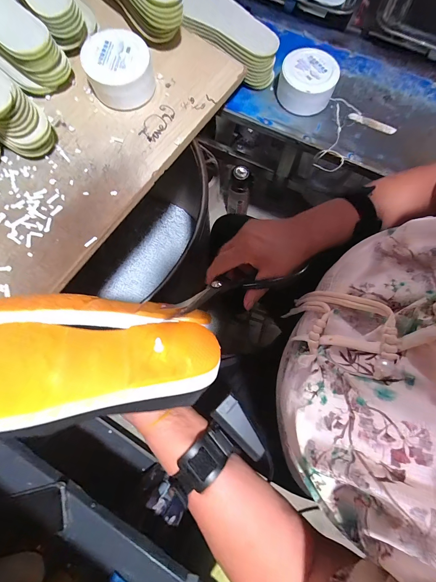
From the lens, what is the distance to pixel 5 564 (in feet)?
1.53

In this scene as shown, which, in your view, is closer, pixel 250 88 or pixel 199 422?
pixel 199 422

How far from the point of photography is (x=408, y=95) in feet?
1.65

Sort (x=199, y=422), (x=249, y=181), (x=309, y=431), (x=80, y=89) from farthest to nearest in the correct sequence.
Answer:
(x=249, y=181) > (x=80, y=89) > (x=199, y=422) > (x=309, y=431)

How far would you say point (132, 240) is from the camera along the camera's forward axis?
92.1 cm

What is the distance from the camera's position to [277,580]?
0.684ft

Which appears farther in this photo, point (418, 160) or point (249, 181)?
point (249, 181)

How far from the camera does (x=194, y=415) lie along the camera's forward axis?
11.15 inches

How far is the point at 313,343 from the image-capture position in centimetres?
23.0

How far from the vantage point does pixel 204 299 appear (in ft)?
0.94

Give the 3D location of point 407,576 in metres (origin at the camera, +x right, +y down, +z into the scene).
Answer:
(0.097, 0.145, 0.129)

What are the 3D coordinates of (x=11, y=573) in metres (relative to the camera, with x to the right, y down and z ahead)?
(-0.356, 0.488, 0.459)

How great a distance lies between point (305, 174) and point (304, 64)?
622 mm

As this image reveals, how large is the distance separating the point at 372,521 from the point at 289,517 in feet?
0.41

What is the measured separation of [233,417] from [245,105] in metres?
0.55

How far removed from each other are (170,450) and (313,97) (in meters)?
0.58

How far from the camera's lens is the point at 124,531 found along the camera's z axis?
49.3cm

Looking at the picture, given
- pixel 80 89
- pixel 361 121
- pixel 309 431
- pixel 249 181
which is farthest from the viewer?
pixel 249 181

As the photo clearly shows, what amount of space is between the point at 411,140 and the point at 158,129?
18.98 inches

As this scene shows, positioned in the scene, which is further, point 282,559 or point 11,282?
point 11,282

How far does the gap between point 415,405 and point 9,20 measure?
0.81 metres

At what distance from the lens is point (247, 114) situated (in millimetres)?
502

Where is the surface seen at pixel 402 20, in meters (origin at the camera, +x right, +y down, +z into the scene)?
(0.388, -0.565, 0.530)
